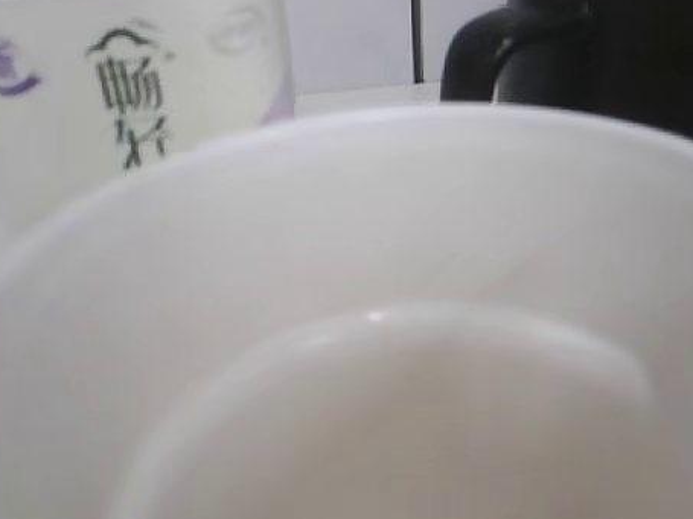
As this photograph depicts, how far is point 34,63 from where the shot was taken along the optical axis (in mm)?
119

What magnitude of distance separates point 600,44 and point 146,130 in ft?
0.315

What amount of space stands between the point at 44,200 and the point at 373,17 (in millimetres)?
218

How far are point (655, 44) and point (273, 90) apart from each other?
0.080 meters

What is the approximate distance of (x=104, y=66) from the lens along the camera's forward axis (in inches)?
4.76

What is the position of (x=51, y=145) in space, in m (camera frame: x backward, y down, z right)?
(-0.126, -0.019, -0.048)

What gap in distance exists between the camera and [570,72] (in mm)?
162

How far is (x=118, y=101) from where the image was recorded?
4.89 inches

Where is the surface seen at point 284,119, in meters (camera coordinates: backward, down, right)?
(-0.137, -0.026, -0.011)

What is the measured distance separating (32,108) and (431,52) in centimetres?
23.4

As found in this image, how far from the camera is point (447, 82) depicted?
0.508ft

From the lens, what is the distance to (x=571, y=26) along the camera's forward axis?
0.519ft

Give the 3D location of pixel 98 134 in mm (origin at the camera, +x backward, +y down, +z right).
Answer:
(-126, -21, -41)

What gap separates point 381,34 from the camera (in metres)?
0.322

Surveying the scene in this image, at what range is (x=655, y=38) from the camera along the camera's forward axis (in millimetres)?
152

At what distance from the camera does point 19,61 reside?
0.390 feet
